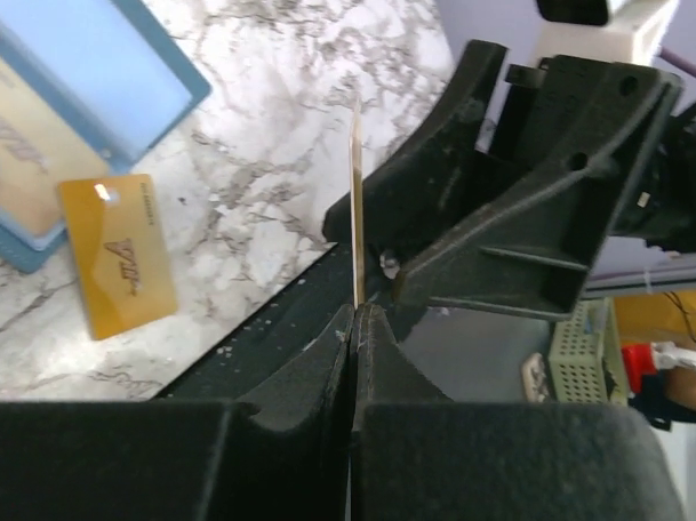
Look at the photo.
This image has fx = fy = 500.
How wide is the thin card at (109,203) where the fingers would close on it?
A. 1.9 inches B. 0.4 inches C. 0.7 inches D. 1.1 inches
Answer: A.
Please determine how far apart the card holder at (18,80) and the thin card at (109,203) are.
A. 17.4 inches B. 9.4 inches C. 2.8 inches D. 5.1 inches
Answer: C.
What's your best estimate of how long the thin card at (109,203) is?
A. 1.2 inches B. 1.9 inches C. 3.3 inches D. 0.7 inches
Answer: C.
